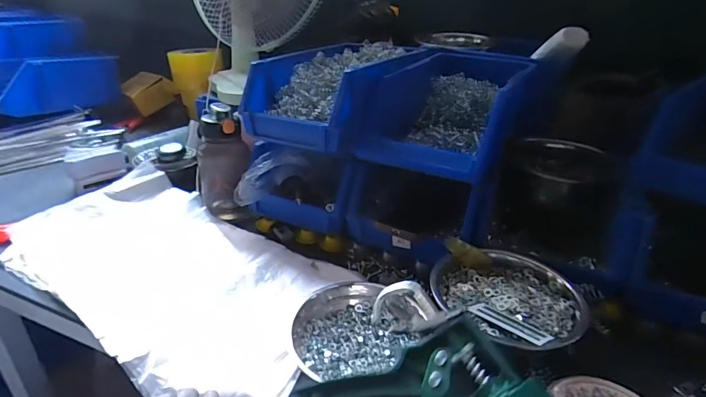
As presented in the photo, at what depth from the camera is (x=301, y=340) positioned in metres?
0.492

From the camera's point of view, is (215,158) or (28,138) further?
(28,138)

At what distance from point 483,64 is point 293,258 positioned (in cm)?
51.4

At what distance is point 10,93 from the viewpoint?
3.452 feet

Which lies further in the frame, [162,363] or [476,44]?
[476,44]

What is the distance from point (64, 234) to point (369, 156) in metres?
0.538

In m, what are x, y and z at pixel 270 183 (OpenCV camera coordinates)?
(-0.152, -0.027, 0.753)

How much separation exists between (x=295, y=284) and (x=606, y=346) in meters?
0.440

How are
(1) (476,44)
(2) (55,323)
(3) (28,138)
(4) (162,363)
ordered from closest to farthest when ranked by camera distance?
(4) (162,363)
(2) (55,323)
(1) (476,44)
(3) (28,138)

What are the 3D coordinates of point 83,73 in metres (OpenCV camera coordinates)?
(-0.794, -0.369, 1.207)

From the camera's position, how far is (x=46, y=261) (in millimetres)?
647

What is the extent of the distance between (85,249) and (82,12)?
160.5 cm

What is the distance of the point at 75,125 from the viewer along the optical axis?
1173mm

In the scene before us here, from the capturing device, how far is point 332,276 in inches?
25.54

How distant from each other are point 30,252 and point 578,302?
2.684ft

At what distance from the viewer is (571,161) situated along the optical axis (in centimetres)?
76.1

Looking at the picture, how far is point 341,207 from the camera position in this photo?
2.252 ft

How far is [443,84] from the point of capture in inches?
31.88

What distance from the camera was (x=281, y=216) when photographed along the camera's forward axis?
744mm

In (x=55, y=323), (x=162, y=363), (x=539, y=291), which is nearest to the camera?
(x=162, y=363)

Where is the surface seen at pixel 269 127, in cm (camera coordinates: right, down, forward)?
(-14.0, -11.9, 68.7)

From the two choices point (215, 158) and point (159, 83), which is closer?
point (215, 158)

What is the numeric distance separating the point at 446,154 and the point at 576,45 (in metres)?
0.357
